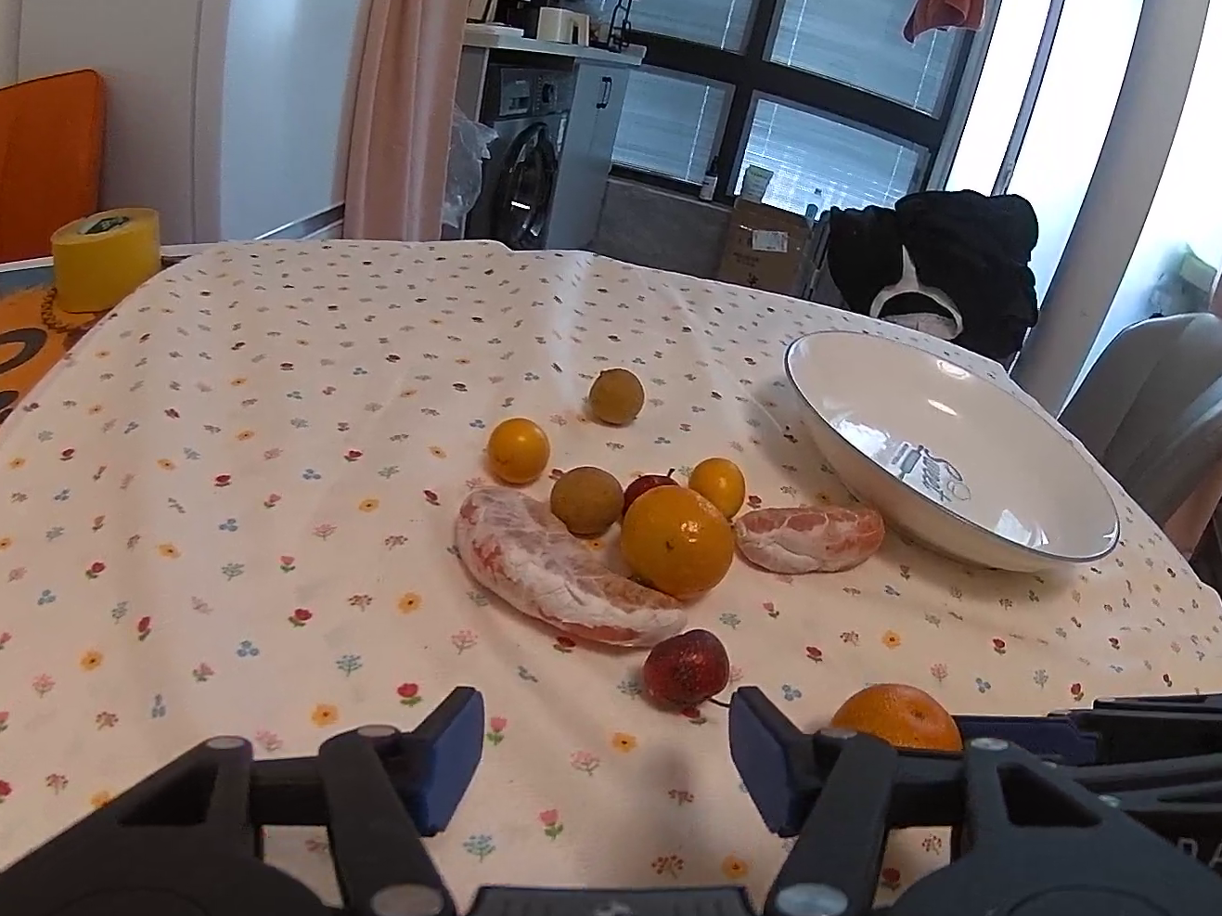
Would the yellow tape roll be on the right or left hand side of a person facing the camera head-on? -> Right.
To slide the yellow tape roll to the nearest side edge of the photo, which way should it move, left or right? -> Left.
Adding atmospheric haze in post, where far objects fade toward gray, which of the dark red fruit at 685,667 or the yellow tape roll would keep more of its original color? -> The dark red fruit.
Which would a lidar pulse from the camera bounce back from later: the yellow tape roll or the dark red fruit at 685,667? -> The yellow tape roll.
